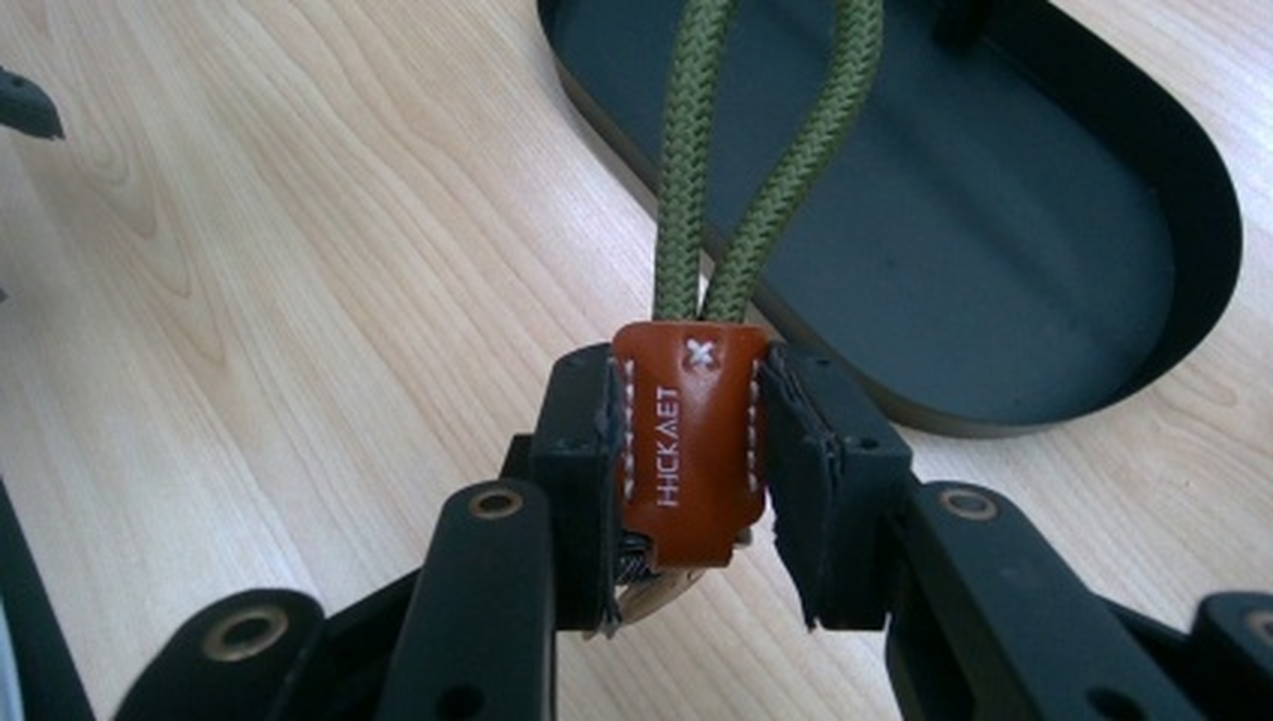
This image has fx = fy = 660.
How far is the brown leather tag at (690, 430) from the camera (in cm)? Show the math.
Real size ≈ 3.6 cm
Edges: (690, 322), (690, 566)
Apparent size = 566 − 322 = 244 px
Distance from the camera = focal length × real size ÷ apparent size = 660 × 3.6 ÷ 244 = 9.7 cm
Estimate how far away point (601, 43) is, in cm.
29.7
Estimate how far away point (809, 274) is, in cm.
25.2
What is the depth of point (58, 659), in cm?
24.3
